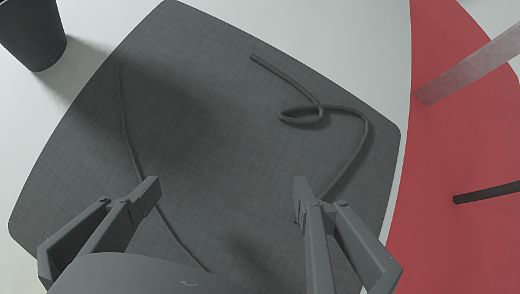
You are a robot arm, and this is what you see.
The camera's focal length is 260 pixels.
The cup is located 0.216m from the end effector's fingertips.
With respect to the fingers, the surface at (298,21) is located on the right.
In the plane normal to the approach direction, the tool must move to align with the surface at (43,19) by 0.166m left and 0.136m up.
The lateral offset of the surface at (255,59) from the gripper fingertips is 0.016m right.
The surface at (255,59) lies ahead of the gripper tips, along the gripper axis, by 0.127m.
